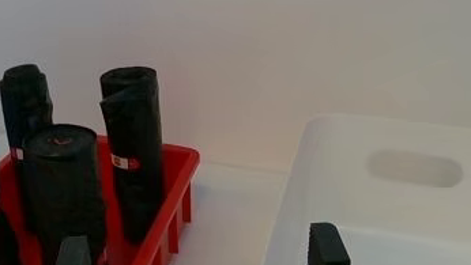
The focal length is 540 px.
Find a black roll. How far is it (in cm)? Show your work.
Pixel: (130, 89)
Opposite edges: (111, 156), (160, 152)
Apparent size = sqrt((160 - 111)^2 + (156 - 152)^2) = 49 px
Physical size ≈ 4.1 cm
Depth = focal length * physical size / apparent size = 540 * 4.1 / 49 = 45.2 cm
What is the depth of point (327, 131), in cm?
47.6
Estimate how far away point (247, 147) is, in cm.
60.9
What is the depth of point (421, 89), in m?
0.525
